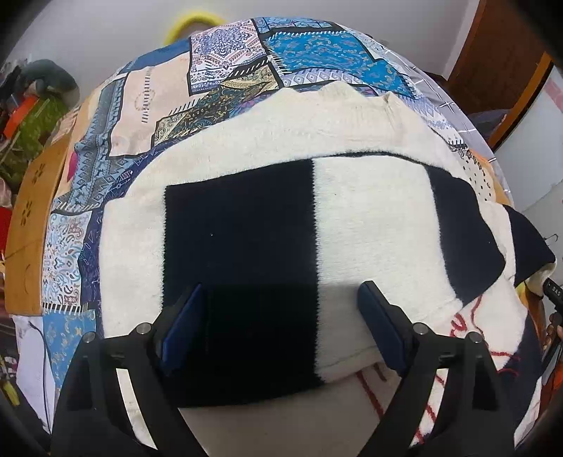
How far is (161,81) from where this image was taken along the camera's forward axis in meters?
0.332

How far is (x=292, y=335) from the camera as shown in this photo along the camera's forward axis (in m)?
0.099

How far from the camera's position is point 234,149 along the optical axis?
0.154 meters

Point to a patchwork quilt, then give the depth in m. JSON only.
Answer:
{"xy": [310, 53], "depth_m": 0.339}

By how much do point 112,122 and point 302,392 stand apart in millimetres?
511

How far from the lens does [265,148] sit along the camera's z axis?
6.01 inches

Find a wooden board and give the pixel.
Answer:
[28,218]

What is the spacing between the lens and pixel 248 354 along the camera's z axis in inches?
3.76

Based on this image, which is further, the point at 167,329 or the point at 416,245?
the point at 416,245

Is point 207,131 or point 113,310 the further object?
point 207,131

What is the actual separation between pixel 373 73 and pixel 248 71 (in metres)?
0.242

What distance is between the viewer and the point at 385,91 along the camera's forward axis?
0.937ft

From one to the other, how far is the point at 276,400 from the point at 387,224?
115mm

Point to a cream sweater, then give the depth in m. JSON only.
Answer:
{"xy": [369, 225], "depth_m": 0.119}

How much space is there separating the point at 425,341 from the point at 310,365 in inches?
2.20

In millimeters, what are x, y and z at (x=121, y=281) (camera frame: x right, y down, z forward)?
(-111, 38, 116)

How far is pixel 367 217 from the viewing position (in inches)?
4.77

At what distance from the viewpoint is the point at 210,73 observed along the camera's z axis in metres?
0.332

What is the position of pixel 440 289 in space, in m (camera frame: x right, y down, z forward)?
(0.101, 0.040, 0.106)

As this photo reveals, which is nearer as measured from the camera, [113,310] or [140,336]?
[140,336]
